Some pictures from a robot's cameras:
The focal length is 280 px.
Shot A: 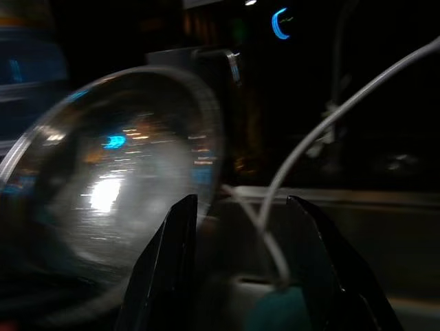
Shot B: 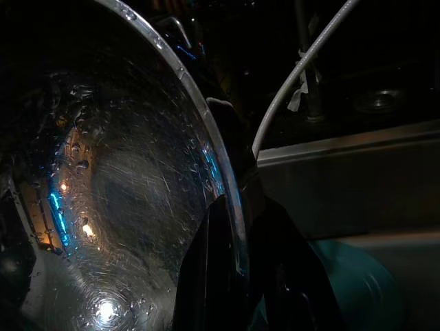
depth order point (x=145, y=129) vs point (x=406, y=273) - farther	Point (x=406, y=273)
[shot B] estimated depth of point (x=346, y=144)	0.425 m
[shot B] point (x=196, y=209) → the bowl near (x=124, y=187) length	0.043 m
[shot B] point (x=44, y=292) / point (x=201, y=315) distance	0.133 m
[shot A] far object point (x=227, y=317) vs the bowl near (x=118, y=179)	Point (x=227, y=317)
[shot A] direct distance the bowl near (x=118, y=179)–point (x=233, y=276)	0.407 m
